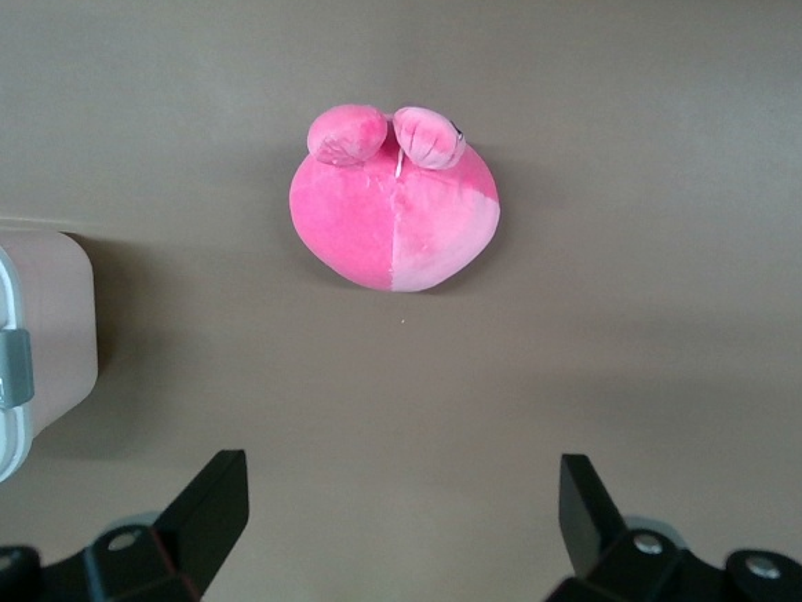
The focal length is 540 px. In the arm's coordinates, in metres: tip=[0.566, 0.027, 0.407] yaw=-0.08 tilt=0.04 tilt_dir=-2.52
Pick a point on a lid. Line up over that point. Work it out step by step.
Lid: at (17, 374)
Spot straight below the gripper: (441, 276)
Error right in the image: about -0.351 m
Error up in the image: about -0.057 m
Image right, in the arm's axes = (cos(yaw), sin(yaw)) = (cos(-0.08), sin(-0.08)) = (0.997, -0.080)
Image up, in the arm's axes = (-sin(yaw), cos(yaw)) = (0.080, 0.997)
Move = error right * image right + error up * image up = -0.351 * (0.997, -0.080) + (-0.057) * (0.080, 0.997) = (-0.355, -0.029) m
Target = tip + move = (0.566, 0.027) + (-0.355, -0.029) = (0.211, -0.002) m
Distance to move = sqrt((-0.355)^2 + (-0.029)^2) = 0.356 m
Lined up already (within 0.02 m)? 0.356 >= 0.02, so no
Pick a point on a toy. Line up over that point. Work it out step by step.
Toy: at (393, 196)
Spot straight below the gripper: (441, 276)
Error right in the image: about -0.032 m
Error up in the image: about 0.085 m
Image right, in the arm's axes = (cos(yaw), sin(yaw)) = (cos(-0.08), sin(-0.08)) = (0.997, -0.080)
Image up, in the arm's axes = (-sin(yaw), cos(yaw)) = (0.080, 0.997)
Move = error right * image right + error up * image up = -0.032 * (0.997, -0.080) + 0.085 * (0.080, 0.997) = (-0.025, 0.087) m
Target = tip + move = (0.566, 0.027) + (-0.025, 0.087) = (0.541, 0.114) m
Distance to move = sqrt((-0.025)^2 + 0.087^2) = 0.091 m
Lined up already (within 0.02 m)? 0.091 >= 0.02, so no
